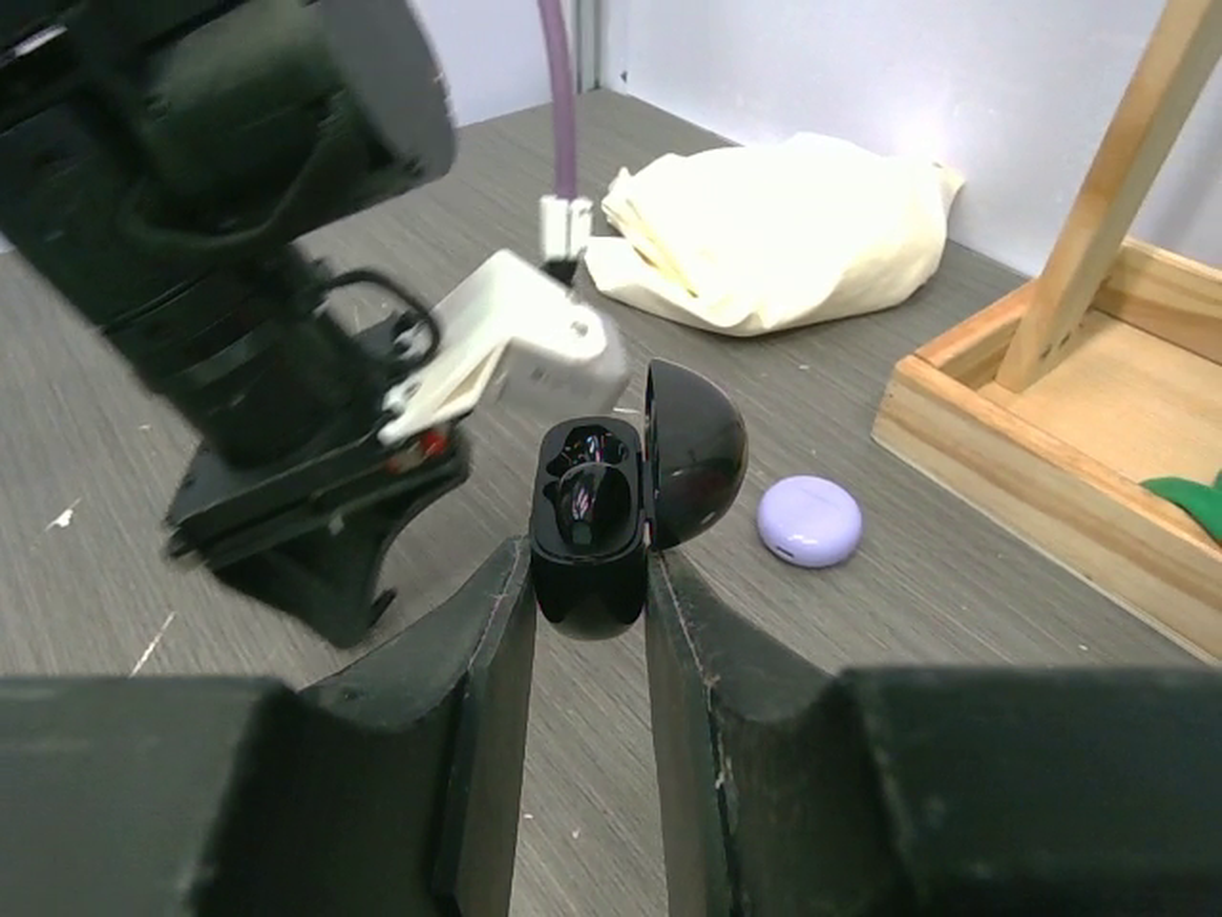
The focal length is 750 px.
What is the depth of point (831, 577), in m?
0.35
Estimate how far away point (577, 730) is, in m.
0.30
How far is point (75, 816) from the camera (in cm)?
3.0
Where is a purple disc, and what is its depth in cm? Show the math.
Pixel: (808, 516)
Edges: (758, 521), (862, 521)
Apparent size = 862 - 758 = 104 px
Real size: about 4.7 cm
Distance from the camera = focal length * real size / apparent size = 750 * 4.7 / 104 = 33.9 cm
